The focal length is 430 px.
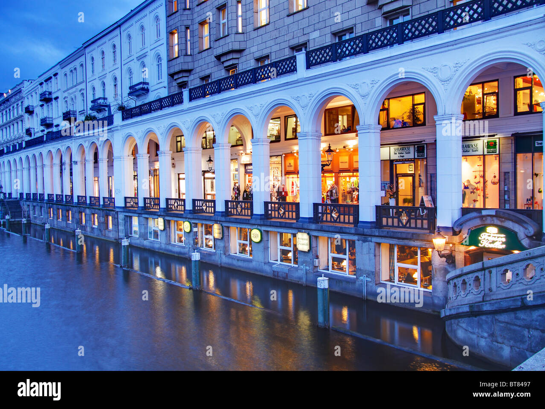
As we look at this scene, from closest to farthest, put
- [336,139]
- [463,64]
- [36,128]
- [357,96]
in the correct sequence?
[463,64] → [357,96] → [336,139] → [36,128]

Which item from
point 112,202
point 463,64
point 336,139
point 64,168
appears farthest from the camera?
point 64,168

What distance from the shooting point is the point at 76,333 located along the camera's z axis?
12230mm

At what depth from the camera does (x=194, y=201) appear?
24312 millimetres

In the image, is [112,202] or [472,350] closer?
[472,350]

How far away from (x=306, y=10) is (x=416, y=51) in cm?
960

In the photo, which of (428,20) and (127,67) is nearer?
(428,20)

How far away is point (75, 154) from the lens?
39751mm

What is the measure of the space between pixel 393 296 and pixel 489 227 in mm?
4182

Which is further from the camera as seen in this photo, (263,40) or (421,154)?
(263,40)

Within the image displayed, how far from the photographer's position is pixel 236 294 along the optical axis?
1621 centimetres

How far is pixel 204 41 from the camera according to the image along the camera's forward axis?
29.1 m

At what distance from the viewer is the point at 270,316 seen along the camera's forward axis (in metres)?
13.5

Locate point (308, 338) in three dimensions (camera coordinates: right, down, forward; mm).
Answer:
(969, 3572, 11504)

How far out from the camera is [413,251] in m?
15.3

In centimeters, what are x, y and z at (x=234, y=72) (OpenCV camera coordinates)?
(-235, -819, 2673)

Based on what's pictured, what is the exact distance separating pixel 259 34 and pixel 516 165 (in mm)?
15549

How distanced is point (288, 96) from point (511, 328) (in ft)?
41.2

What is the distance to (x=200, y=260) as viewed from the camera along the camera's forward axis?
23.4 m

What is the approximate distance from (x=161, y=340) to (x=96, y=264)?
13.0 metres

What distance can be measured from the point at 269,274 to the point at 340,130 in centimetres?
807

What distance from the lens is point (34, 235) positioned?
36.5m
